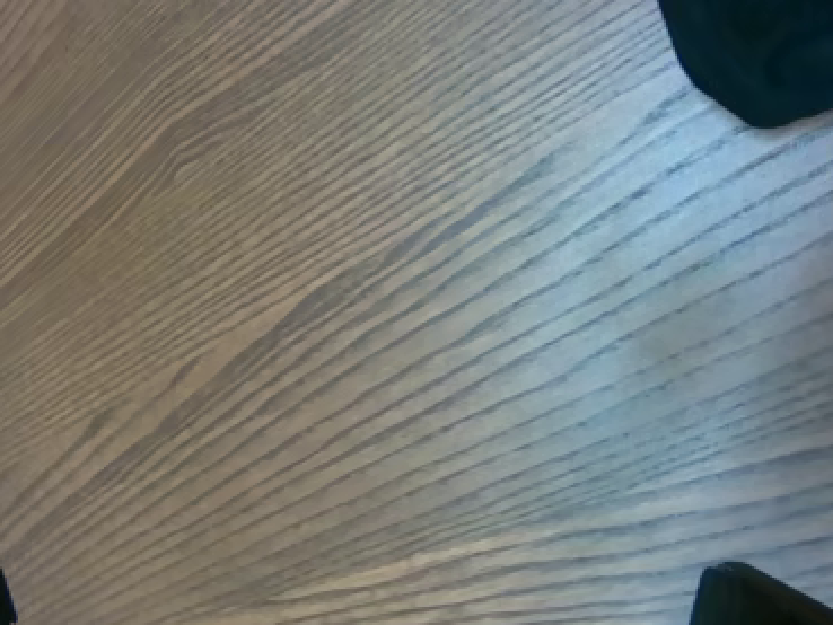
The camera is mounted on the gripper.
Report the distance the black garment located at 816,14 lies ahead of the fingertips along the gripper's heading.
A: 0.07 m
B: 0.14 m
B
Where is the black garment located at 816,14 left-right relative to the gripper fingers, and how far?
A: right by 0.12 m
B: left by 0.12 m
A
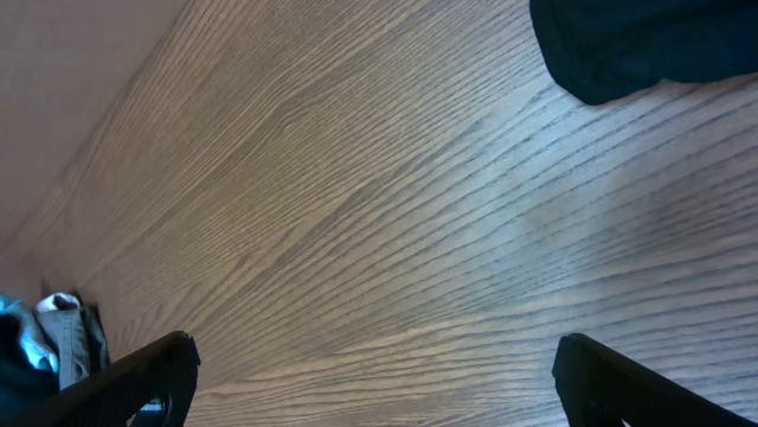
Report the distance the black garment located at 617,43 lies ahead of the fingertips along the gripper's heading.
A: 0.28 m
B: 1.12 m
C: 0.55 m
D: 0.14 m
D
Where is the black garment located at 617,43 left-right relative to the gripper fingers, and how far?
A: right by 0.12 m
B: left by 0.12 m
A
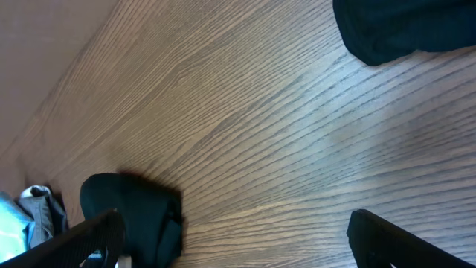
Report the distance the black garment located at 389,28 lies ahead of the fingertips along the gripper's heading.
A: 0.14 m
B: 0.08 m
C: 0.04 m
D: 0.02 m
A
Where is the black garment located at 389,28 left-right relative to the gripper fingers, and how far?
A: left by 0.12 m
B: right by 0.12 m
B
